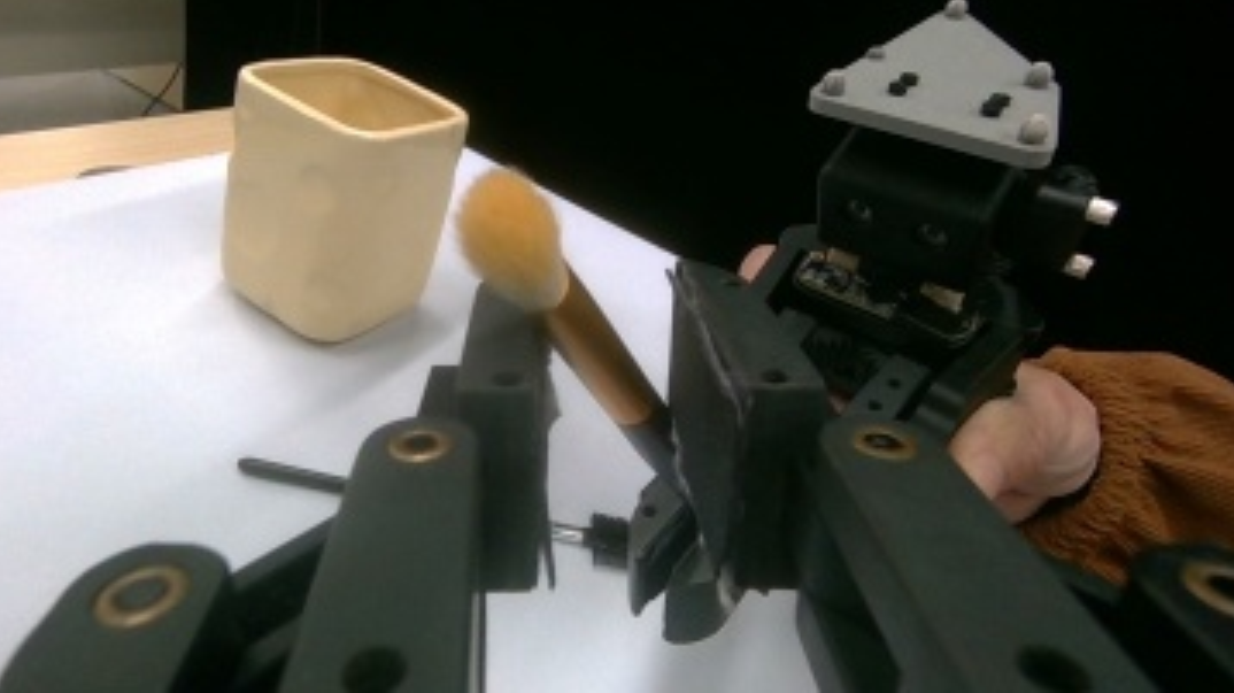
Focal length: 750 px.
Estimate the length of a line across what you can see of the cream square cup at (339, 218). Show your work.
Physical size ≈ 14.0 cm
Edge pixels: (327, 341), (356, 59)
Size in pixels = √((356 − 327)² + (341 − 59)²) = 283 px
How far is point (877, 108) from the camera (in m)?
0.180
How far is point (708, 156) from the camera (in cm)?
108.6
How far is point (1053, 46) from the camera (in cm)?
91.5
